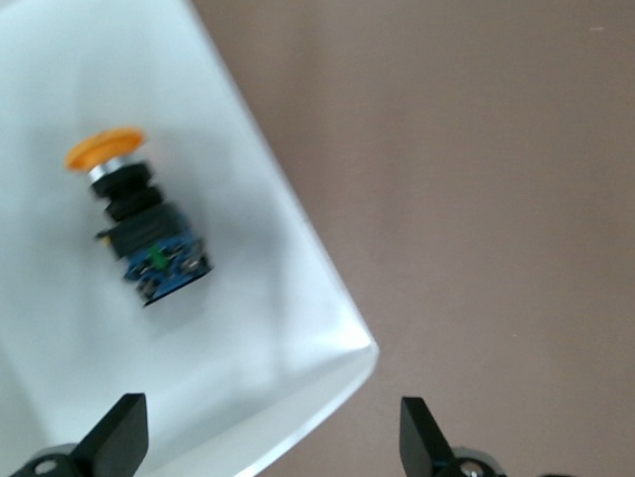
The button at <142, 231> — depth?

20.0 cm

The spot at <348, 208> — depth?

43.5 cm

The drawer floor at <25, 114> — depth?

22.6 cm

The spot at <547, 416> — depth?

44.5 cm

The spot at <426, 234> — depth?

43.9 cm

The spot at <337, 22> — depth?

43.2 cm

